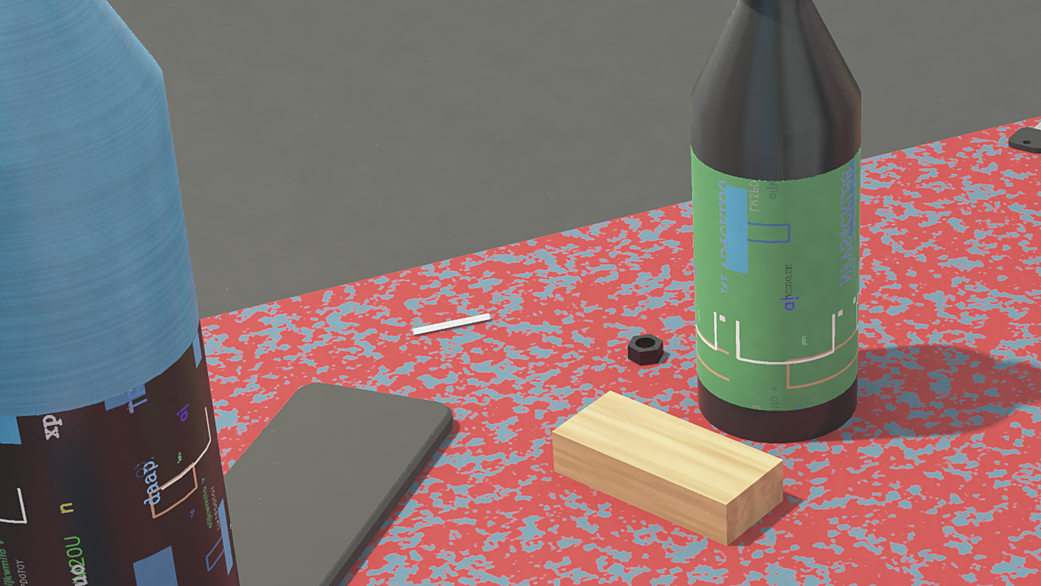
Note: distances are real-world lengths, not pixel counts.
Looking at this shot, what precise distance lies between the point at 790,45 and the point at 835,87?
0.024 m

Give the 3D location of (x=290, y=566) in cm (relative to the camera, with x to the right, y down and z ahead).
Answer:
(-8.2, 9.7, 83.5)

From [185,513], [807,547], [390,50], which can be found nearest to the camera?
[185,513]

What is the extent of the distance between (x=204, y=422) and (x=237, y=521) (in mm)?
167

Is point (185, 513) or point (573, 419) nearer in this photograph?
point (185, 513)

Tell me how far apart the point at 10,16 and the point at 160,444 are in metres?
0.135

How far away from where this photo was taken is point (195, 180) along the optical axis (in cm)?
249.6

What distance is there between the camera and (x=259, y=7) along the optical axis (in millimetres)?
2893

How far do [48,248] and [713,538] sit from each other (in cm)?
30.7

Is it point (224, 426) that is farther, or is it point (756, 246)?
point (224, 426)

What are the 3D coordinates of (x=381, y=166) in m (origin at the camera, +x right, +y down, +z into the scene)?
(-0.147, -0.135, 2.498)

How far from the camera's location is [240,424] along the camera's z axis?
0.933 metres

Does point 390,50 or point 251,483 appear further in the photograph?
point 390,50

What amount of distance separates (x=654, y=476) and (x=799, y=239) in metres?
0.101

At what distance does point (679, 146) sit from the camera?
8.186ft

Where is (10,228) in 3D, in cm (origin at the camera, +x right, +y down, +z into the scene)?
(-13.6, -1.7, 62.8)

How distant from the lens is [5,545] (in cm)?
68.3

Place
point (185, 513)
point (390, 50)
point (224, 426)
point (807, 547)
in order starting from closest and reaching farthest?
point (185, 513), point (807, 547), point (224, 426), point (390, 50)

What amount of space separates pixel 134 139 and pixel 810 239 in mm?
303

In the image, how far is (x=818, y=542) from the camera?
84.3 cm

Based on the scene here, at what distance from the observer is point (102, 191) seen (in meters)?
0.635

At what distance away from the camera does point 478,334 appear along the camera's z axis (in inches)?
38.69

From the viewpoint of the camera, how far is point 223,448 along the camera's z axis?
0.919 meters
